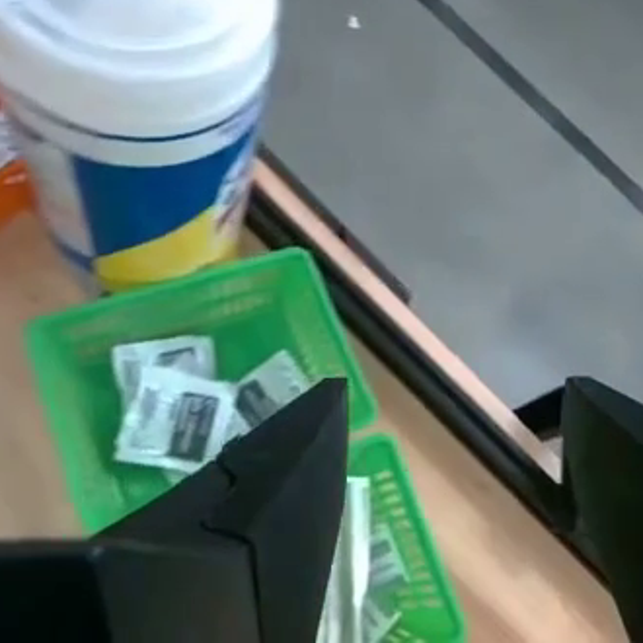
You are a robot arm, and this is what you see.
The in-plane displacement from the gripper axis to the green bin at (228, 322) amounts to 12 cm left and 10 cm down.
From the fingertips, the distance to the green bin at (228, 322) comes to 31 cm.
